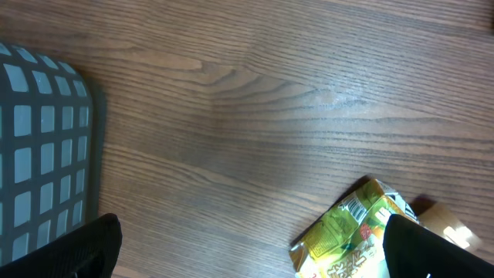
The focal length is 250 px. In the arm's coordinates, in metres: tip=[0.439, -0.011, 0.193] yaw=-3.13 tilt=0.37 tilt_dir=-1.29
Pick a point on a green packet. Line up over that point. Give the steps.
Green packet: pixel (336, 252)
Where the gripper would land: (264, 151)
Offset right in the image ≈ 0.079 m
Offset up in the image ≈ -0.097 m
Image right, in the arm's axes = (cos(yaw), sin(yaw)) = (cos(-3.13), sin(-3.13)) = (-1.000, -0.012)
Image up, in the arm's axes = (-sin(yaw), cos(yaw)) = (0.012, -1.000)
Move = offset right × image right + offset up × image up = 0.079 × (-1.000, -0.012) + (-0.097) × (0.012, -1.000) = (-0.080, 0.096) m
Goal = tip + move = (0.439, -0.011) + (-0.080, 0.096) = (0.359, 0.085) m
Distance to move = √((-0.080)² + 0.096²) = 0.125 m
Lined up before moving (within 0.02 m)? 0.125 ≥ 0.02, so no
